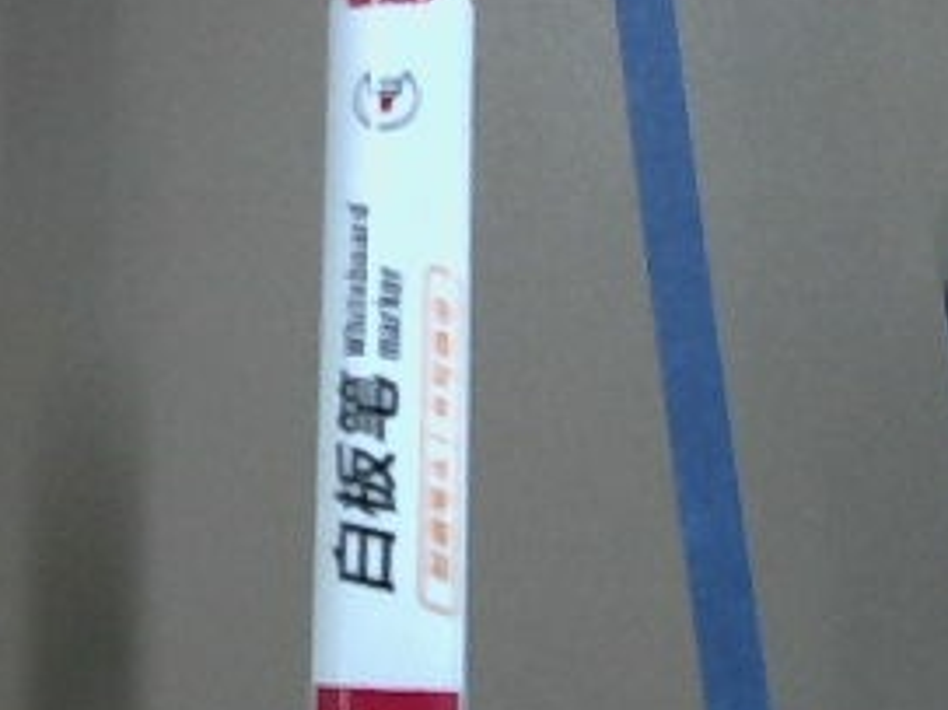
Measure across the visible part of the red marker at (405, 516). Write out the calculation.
Real size ≈ 1.4 cm
Endpoints: (319, 515), (462, 517)
Apparent size = √((462 − 319)² + (517 − 515)²) = 143 px
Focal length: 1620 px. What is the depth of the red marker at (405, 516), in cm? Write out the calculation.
Depth = focal length × real size ÷ apparent size = 1620 × 1.4 ÷ 143 = 15.9 cm
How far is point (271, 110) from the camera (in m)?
0.258
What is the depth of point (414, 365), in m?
0.158
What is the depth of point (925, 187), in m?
0.265
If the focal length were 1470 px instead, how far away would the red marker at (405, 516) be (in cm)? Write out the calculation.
Depth = focal length × real size ÷ apparent size = 1470 × 1.4 ÷ 143 = 14.4 cm
